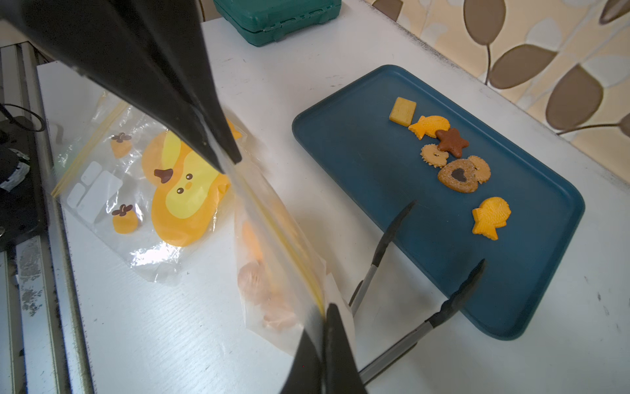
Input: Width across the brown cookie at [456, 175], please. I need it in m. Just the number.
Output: 0.053
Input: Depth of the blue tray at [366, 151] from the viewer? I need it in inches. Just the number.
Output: 13.5
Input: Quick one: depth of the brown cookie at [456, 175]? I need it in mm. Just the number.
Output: 321
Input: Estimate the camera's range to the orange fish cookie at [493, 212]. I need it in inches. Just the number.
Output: 11.6
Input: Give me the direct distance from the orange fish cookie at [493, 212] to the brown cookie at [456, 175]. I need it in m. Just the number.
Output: 0.064
